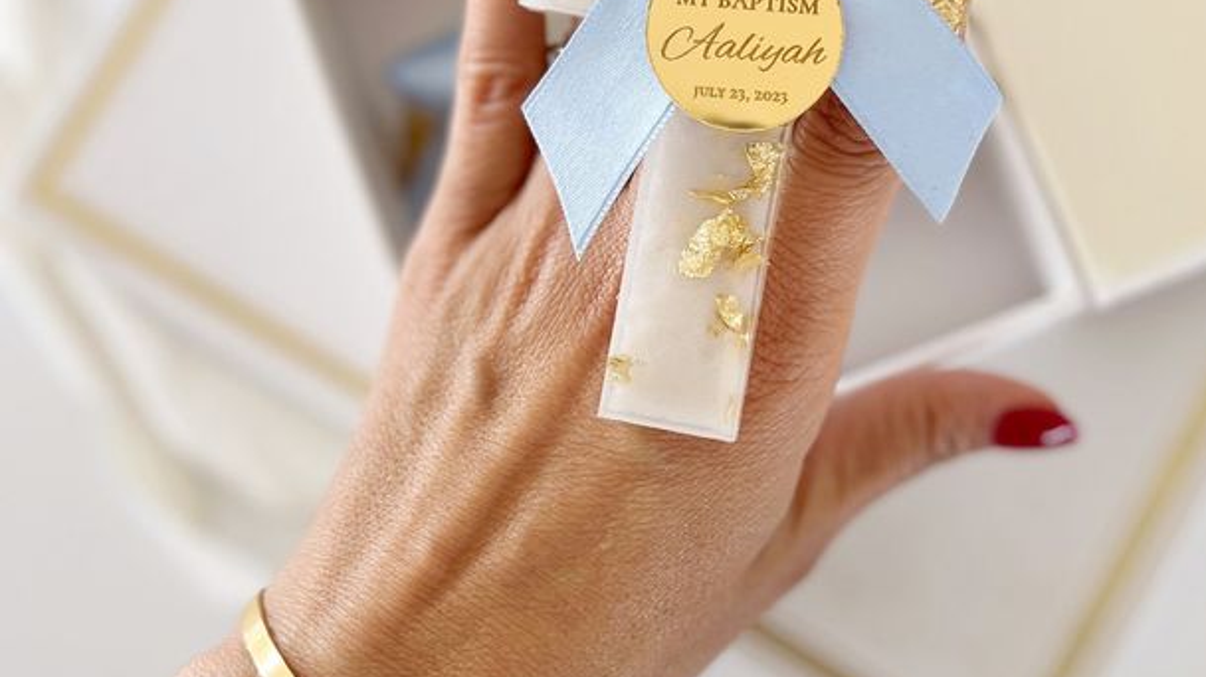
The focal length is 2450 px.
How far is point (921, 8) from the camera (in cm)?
37.7
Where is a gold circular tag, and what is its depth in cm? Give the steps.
Location: (745, 36)
Edge pixels: (648, 28), (842, 44)
Size in the image = sqrt((842 - 648)**2 + (44 - 28)**2) = 195 px
True size ~ 3.0 cm
Distance = focal length * true size / size in the image = 2450 * 3.0 / 195 = 37.7 cm
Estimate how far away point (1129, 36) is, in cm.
51.9
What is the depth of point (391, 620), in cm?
41.9
